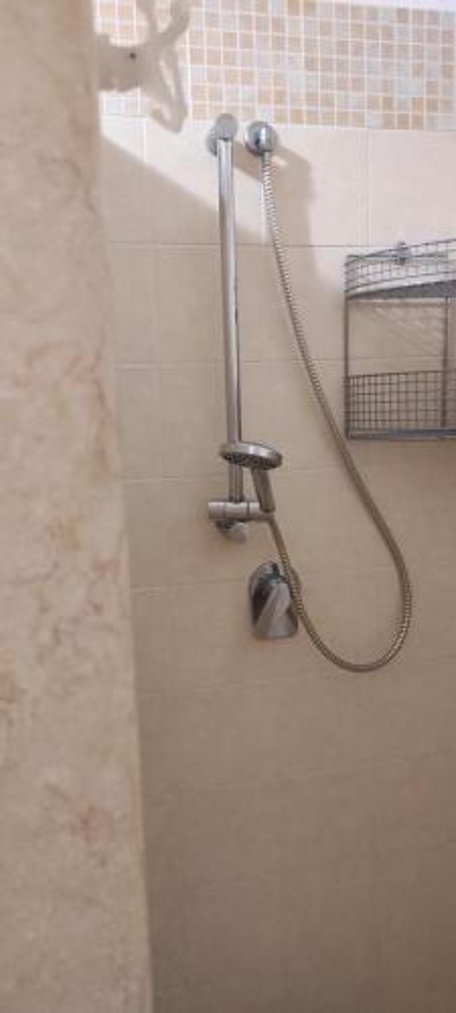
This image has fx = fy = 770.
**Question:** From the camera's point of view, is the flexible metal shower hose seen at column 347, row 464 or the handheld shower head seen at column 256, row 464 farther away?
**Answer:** The flexible metal shower hose.

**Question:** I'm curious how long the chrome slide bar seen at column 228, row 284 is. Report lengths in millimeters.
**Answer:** 608 millimeters.

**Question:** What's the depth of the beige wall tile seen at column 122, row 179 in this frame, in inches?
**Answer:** 49.9 inches.

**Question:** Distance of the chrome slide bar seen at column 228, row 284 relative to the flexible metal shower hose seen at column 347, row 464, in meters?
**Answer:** 0.384 meters.

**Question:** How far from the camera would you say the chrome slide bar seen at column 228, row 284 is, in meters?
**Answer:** 1.261 meters.

